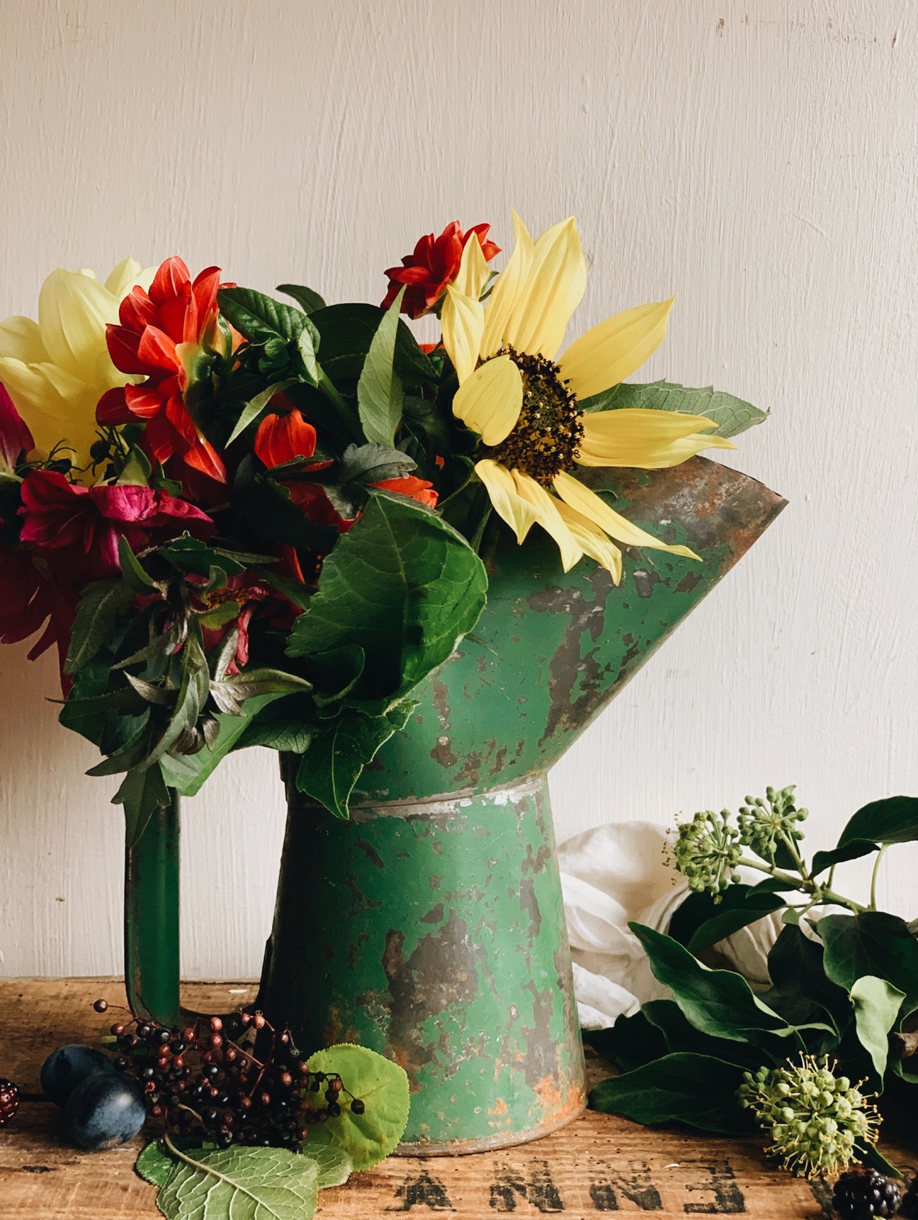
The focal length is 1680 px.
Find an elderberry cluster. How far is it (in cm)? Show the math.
Location: (229, 1079)
Edge pixels: (119, 1050), (360, 1112)
Apparent size = √((360 − 119)² + (1112 − 1050)²) = 249 px
Actual size ≈ 9.3 cm
Depth = focal length × actual size / apparent size = 1680 × 9.3 / 249 = 62.7 cm
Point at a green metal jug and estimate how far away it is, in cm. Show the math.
Location: (467, 834)
Edge pixels: (311, 1048), (697, 458)
Apparent size = √((697 − 311)² + (1048 − 458)²) = 705 px
Actual size ≈ 27.2 cm
Depth = focal length × actual size / apparent size = 1680 × 27.2 / 705 = 64.8 cm
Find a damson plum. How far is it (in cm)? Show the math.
Location: (105, 1111)
Edge pixels: (68, 1135), (140, 1087)
Apparent size = √((140 − 68)² + (1135 − 1087)²) = 87 px
Actual size ≈ 3.2 cm
Depth = focal length × actual size / apparent size = 1680 × 3.2 / 87 = 61.8 cm
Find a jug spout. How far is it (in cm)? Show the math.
Location: (567, 633)
Edge pixels: (354, 802), (746, 476)
Apparent size = √((746 − 354)² + (802 − 476)²) = 510 px
Actual size ≈ 19.7 cm
Depth = focal length × actual size / apparent size = 1680 × 19.7 / 510 = 64.9 cm
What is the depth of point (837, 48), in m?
0.839
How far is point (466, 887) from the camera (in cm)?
64.7
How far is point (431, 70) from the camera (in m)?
0.837
